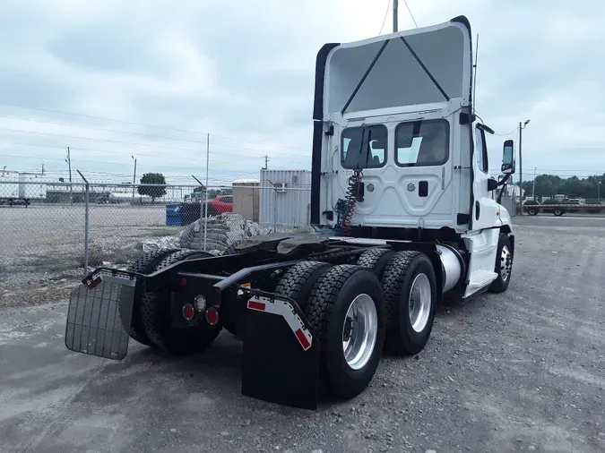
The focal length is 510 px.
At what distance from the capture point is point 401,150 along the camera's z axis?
7.10 m

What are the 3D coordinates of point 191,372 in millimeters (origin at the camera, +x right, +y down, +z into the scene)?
(-1027, 1354, 4715)

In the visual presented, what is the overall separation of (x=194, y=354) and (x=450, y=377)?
2532mm

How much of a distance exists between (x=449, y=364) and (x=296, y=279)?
208 cm

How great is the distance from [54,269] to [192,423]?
6615mm

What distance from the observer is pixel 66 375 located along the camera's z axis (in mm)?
4602

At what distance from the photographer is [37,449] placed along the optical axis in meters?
3.31

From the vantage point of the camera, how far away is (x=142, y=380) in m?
4.52

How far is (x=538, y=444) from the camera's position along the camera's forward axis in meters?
3.51

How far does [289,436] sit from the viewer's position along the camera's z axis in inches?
139

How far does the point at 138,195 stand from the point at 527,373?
7.83m

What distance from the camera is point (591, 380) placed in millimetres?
4715

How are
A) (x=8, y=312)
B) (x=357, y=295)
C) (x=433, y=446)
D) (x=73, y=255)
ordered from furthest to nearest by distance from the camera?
1. (x=73, y=255)
2. (x=8, y=312)
3. (x=357, y=295)
4. (x=433, y=446)

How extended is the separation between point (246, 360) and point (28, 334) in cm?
339

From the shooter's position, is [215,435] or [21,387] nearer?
[215,435]

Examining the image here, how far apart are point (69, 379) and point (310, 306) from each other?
233 cm

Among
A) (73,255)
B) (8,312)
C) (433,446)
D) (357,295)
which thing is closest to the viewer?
(433,446)

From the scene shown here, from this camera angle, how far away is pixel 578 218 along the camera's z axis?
121 feet

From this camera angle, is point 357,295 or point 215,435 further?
point 357,295

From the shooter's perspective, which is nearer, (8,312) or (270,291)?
(270,291)

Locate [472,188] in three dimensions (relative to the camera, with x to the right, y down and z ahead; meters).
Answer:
(2.25, -0.50, 6.73)

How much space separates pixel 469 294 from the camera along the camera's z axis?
710cm

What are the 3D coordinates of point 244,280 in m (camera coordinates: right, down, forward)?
(-0.48, 0.45, 4.20)
